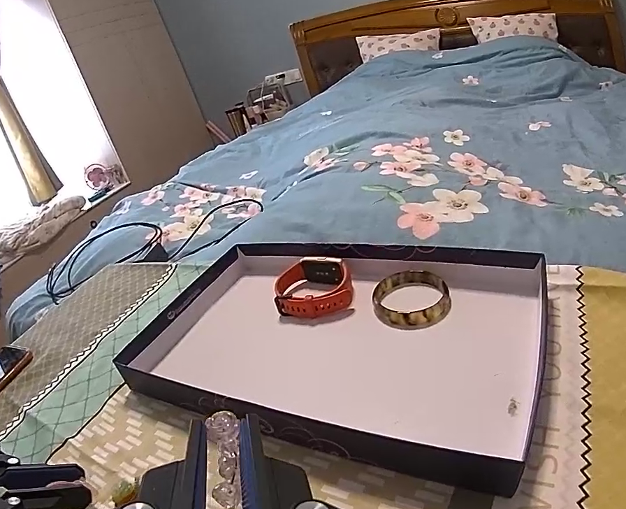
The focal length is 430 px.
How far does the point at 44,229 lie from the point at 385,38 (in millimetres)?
2043

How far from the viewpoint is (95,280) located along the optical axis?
0.555 meters

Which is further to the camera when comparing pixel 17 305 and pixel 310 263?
pixel 17 305

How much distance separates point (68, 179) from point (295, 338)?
101.99 inches

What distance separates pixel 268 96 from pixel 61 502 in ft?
8.746

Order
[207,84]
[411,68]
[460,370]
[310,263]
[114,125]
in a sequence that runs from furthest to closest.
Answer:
[207,84] > [114,125] > [411,68] > [310,263] > [460,370]

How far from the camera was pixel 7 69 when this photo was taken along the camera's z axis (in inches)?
77.69

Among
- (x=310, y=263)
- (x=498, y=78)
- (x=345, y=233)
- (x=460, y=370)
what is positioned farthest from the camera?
(x=498, y=78)

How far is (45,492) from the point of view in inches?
7.18

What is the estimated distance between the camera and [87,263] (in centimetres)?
93.1

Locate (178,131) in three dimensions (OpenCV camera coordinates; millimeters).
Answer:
(-888, -880, 2798)

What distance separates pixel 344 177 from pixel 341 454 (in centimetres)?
57.6

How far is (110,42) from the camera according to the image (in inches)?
90.38

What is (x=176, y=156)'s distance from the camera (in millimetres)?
2784

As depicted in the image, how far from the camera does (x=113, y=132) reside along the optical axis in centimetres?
234.9

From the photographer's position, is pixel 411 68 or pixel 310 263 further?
pixel 411 68

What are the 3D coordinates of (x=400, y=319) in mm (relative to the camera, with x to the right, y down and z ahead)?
(66, 46, 311)

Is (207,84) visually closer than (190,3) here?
No

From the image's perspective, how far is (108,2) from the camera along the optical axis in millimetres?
2252

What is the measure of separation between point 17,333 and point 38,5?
2.226 metres

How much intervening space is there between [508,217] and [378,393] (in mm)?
413

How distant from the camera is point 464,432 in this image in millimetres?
220

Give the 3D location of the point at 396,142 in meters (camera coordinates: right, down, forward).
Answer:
(0.181, -0.236, 0.877)
